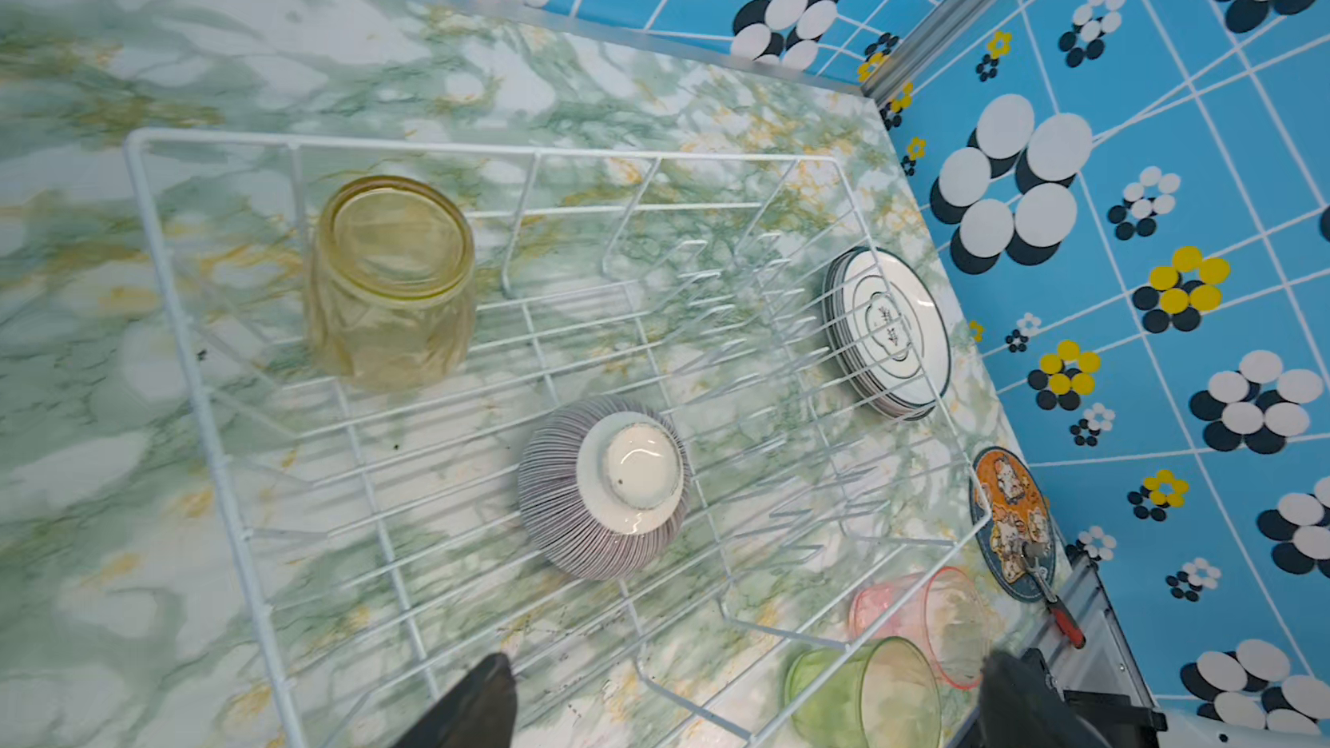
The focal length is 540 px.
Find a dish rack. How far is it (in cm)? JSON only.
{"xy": [650, 260], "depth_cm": 47.7}
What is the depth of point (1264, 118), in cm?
56.5
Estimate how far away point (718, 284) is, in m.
0.517
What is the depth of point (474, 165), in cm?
40.7
